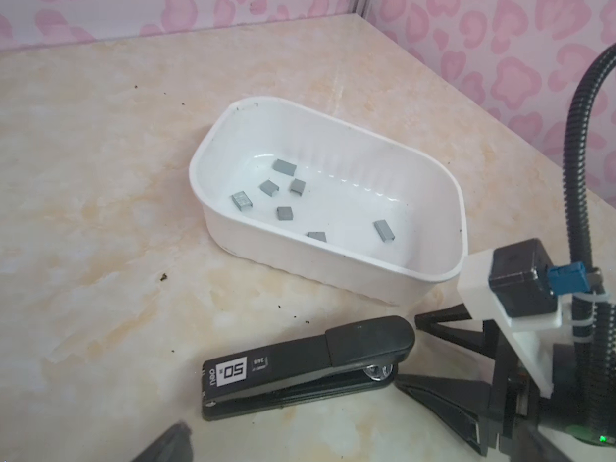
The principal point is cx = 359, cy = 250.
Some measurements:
- With the camera at the origin and axes x right, y forward, z up, what are the coordinates of the black stapler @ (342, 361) in metres?
= (-0.004, 0.220, -0.067)
